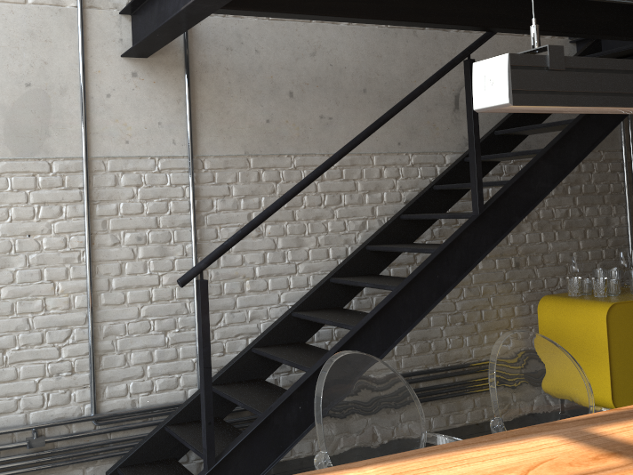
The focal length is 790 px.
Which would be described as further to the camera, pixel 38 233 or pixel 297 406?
pixel 38 233

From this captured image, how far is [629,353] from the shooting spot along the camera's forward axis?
490cm

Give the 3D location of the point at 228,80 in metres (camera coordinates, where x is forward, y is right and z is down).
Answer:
(4.34, -0.49, -0.88)

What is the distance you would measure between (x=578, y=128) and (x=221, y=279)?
211 cm

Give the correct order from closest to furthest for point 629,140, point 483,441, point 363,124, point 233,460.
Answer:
point 483,441
point 233,460
point 363,124
point 629,140

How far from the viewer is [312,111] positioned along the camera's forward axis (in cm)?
460

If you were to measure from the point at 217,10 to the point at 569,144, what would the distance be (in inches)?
84.2

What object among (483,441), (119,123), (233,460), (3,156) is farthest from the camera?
(119,123)

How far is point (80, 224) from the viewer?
397 centimetres

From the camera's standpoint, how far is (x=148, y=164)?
4.13m

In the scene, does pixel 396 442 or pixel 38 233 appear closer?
pixel 396 442

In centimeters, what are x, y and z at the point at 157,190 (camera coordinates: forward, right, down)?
(416, -85, -25)

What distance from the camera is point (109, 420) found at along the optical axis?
4037 mm

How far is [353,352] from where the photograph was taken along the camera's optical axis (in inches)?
103

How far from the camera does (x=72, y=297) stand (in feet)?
13.0

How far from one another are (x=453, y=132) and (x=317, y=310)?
159cm

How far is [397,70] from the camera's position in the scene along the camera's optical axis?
192 inches

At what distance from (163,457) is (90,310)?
2.66ft

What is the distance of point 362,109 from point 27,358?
7.75 feet

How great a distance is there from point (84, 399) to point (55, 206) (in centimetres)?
99

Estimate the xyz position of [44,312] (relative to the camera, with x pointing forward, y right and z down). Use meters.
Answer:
(3.90, -1.36, 0.38)

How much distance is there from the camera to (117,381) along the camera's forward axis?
13.4ft

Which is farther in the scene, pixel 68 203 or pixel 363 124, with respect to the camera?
pixel 363 124
